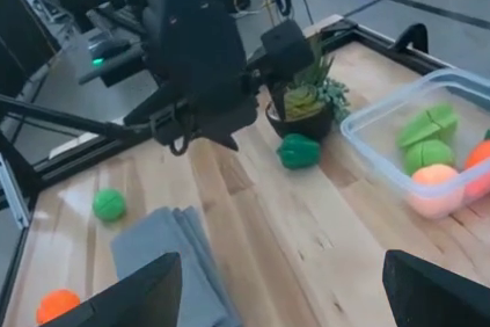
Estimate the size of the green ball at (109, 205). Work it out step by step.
Real size: about 4.9 cm
Edge pixels: (93, 205), (125, 205)
Size in pixels = 125 - 93 = 32 px
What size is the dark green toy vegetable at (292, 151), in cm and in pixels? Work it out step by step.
Real size: about 5.9 cm
Edge pixels: (277, 151), (320, 151)
Size in pixels = 320 - 277 = 43 px
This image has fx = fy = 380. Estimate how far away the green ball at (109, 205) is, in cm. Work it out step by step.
Depth = focal length * real size / size in pixels = 380 * 4.9 / 32 = 58.2 cm
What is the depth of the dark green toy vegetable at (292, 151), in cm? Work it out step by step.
Depth = focal length * real size / size in pixels = 380 * 5.9 / 43 = 52.1 cm
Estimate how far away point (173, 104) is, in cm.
38.3
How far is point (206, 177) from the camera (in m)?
0.603
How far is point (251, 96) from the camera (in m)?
0.325
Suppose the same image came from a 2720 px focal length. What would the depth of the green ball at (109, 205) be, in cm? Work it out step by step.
Depth = focal length * real size / size in pixels = 2720 * 4.9 / 32 = 416.5 cm
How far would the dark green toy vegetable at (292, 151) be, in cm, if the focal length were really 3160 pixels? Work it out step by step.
Depth = focal length * real size / size in pixels = 3160 * 5.9 / 43 = 433.6 cm
